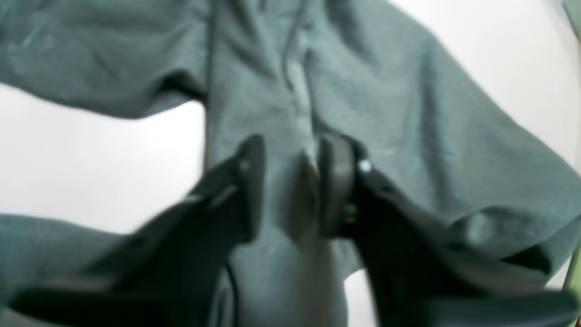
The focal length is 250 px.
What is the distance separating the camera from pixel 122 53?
0.11m

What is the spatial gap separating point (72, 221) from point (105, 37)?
7.9 cm

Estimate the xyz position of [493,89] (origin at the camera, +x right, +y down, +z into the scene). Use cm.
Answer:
(19.8, -7.6, 24.4)

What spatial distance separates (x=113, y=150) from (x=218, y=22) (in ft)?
0.25

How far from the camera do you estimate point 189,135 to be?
11.7cm

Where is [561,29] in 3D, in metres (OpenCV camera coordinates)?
(0.364, -0.187, 0.328)

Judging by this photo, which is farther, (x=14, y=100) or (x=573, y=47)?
(x=573, y=47)

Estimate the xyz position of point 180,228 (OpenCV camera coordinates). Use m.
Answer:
(-0.030, 0.017, 0.065)

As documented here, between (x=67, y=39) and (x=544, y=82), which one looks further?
(x=544, y=82)

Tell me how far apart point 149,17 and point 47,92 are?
0.05 metres

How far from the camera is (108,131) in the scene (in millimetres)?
105

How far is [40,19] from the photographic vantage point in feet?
0.31

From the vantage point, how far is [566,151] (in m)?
0.33

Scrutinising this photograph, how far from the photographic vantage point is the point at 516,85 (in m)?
0.27

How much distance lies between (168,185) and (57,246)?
4.4 cm

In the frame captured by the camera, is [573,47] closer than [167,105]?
No

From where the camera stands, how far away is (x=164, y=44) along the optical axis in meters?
0.11

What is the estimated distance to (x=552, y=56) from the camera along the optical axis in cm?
30.9

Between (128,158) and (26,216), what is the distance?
0.133 ft

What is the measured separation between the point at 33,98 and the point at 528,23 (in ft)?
1.44

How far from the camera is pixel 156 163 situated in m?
0.11
